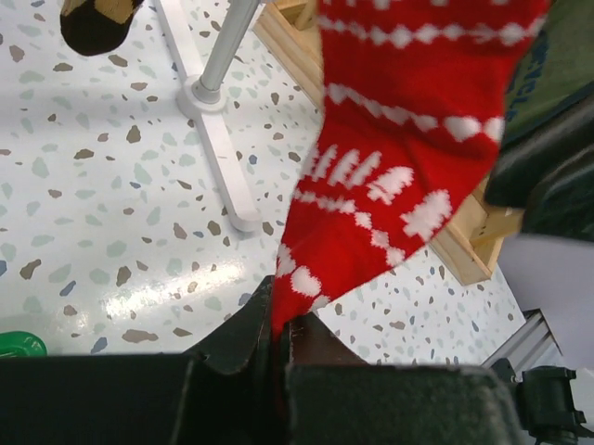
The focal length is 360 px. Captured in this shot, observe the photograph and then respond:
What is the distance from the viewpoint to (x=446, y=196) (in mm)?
99

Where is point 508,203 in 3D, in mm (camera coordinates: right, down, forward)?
(56, -6, 98)

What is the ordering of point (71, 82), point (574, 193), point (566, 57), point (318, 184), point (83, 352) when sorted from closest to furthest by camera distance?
point (574, 193) → point (318, 184) → point (83, 352) → point (71, 82) → point (566, 57)

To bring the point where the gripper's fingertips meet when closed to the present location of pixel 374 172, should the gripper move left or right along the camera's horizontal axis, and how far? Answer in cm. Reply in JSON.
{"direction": "right", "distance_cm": 2.9}

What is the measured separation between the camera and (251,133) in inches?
19.87

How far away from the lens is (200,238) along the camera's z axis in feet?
1.333

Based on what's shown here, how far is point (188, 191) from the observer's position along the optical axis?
1.377ft

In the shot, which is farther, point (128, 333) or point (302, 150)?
point (302, 150)

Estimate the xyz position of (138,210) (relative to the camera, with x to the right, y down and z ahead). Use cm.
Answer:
(-17.3, -1.5, 38.0)

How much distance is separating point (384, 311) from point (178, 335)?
28.9 cm

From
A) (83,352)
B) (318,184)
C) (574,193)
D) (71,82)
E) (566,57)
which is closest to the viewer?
(574,193)

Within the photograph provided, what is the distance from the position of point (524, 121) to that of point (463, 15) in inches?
17.50

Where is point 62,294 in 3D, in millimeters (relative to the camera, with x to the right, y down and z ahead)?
(-212, 61, 316)

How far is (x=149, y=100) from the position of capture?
43.6 centimetres

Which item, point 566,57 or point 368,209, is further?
point 566,57

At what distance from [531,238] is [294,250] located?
779 mm

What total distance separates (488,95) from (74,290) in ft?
1.163

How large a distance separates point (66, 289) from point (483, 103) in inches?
13.95

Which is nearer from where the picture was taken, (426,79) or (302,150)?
(426,79)

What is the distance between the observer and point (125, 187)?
381 mm

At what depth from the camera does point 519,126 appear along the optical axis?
45.7 cm

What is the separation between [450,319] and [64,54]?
642 millimetres

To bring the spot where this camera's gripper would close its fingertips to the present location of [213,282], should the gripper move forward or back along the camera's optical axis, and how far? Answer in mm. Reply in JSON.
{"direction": "forward", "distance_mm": 248}

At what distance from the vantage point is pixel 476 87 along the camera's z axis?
0.092 metres

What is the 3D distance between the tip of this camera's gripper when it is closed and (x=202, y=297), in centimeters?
26.0

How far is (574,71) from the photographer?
0.415 meters

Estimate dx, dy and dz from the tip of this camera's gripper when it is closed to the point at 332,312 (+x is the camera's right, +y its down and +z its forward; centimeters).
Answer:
(4.7, 8.9, 32.0)
